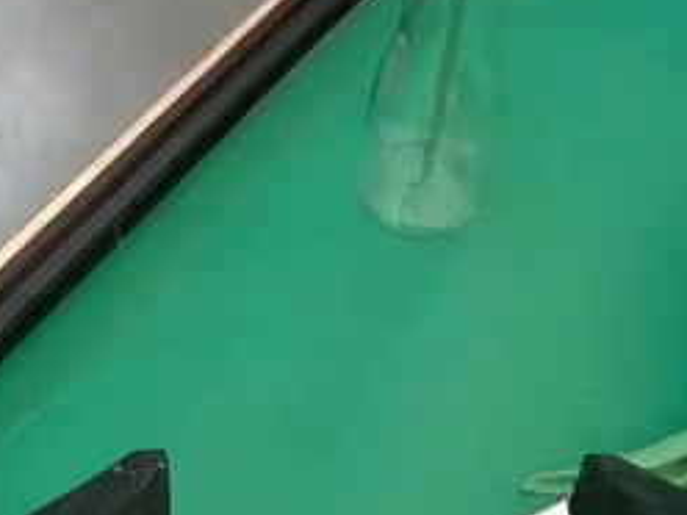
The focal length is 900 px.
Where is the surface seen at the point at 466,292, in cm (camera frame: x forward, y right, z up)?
(38.8, 5.2, -1.6)

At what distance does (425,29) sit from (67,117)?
4.186 ft

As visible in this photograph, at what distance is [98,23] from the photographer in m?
1.585

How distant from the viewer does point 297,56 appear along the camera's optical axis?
44.1 centimetres

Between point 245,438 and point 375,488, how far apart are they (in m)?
0.055

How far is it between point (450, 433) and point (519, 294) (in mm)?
71

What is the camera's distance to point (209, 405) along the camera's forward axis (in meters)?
0.356

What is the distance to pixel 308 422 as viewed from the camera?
35.5 centimetres

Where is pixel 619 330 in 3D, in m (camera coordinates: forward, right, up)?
(0.383, 0.116, -0.032)

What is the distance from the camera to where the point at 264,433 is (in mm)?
352

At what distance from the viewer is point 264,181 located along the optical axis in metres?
0.409

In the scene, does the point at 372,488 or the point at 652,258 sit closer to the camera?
the point at 372,488

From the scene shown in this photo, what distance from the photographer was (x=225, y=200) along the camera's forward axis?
403 mm

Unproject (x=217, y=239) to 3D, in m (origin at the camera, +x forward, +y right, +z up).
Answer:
(0.393, -0.056, 0.007)

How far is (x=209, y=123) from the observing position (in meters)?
0.409

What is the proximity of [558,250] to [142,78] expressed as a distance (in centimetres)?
124.3

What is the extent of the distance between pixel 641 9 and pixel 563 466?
24.7 cm

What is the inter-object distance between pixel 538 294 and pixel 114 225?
185 mm

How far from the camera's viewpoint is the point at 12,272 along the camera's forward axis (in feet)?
1.209
